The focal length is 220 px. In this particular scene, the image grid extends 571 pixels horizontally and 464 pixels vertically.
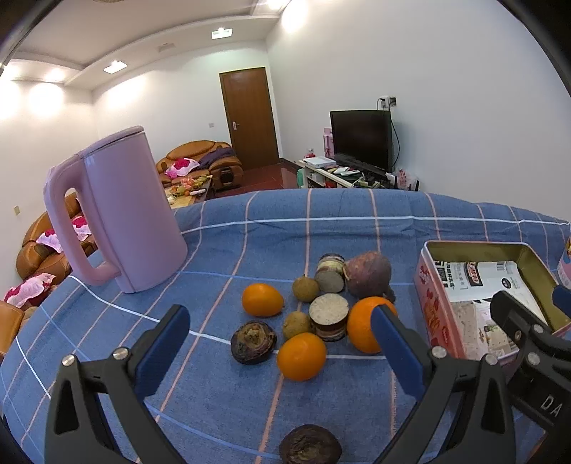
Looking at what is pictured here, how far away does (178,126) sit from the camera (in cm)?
331.3

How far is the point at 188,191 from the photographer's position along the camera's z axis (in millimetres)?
1763

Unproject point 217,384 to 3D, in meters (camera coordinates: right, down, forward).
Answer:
(-0.052, 0.117, 0.149)

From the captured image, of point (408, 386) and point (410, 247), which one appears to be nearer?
point (408, 386)

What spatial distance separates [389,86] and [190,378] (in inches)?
71.84

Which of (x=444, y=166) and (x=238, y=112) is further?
(x=238, y=112)

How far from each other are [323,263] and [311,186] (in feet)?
7.081

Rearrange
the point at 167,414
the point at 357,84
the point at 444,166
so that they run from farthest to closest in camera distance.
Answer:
the point at 357,84 → the point at 444,166 → the point at 167,414

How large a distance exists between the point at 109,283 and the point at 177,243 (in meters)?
0.147

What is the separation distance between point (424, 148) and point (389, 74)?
0.623 m

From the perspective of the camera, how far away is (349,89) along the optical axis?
1571 mm

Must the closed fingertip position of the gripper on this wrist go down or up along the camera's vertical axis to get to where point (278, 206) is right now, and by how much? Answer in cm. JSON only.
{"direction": "up", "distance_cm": 8.8}

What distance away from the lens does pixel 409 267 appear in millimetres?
228

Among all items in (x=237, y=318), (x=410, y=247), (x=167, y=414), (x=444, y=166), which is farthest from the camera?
(x=444, y=166)

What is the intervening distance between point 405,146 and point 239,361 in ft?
5.316

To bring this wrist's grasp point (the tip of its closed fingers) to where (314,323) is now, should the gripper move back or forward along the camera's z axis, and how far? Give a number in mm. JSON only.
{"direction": "forward", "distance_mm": 41}

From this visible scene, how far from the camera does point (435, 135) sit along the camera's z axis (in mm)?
954

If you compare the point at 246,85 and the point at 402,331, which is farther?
the point at 246,85

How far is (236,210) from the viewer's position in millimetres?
323

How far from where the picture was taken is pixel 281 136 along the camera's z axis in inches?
153.83

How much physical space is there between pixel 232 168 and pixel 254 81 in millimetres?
2040

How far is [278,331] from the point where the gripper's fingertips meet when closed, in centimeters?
7.8

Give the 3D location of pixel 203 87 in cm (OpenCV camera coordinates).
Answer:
(-140.3, -290.0, 311.0)

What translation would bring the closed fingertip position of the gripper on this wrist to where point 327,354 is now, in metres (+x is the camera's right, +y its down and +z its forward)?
(0.041, 0.059, 0.034)

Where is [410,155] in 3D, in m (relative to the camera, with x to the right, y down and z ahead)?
(0.910, -0.614, 1.219)

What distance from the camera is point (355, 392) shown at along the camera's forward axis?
13.0 cm

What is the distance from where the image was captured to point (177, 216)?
1.242ft
